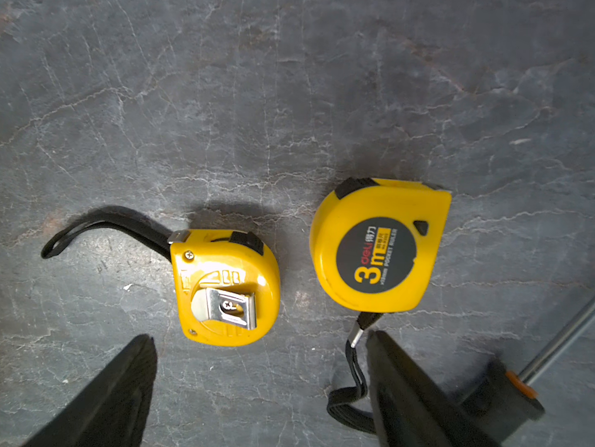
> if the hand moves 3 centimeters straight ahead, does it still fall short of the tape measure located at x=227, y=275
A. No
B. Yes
B. Yes
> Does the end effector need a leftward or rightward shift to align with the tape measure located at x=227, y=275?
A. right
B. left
B. left
